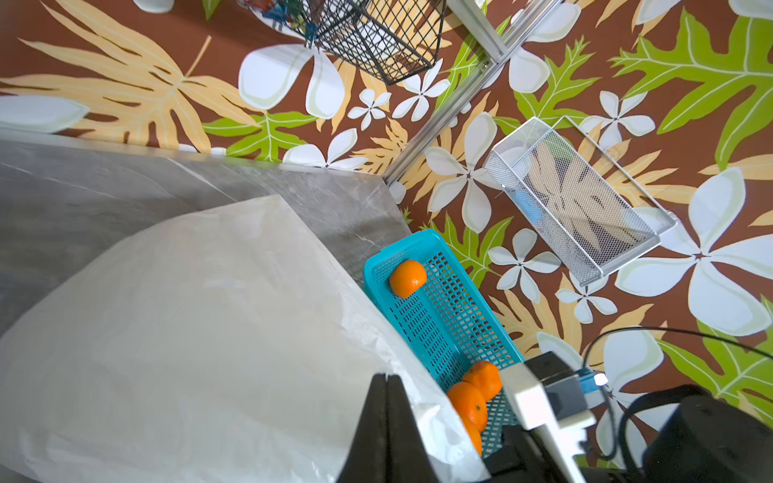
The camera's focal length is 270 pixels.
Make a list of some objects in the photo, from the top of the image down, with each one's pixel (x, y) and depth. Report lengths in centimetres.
- white mesh basket: [592, 228]; 51.8 cm
- orange fruit: [410, 276]; 51.5 cm
- teal plastic basket: [448, 324]; 59.4 cm
- orange fruit: [484, 375]; 49.2 cm
- orange fruit: [467, 400]; 43.7 cm

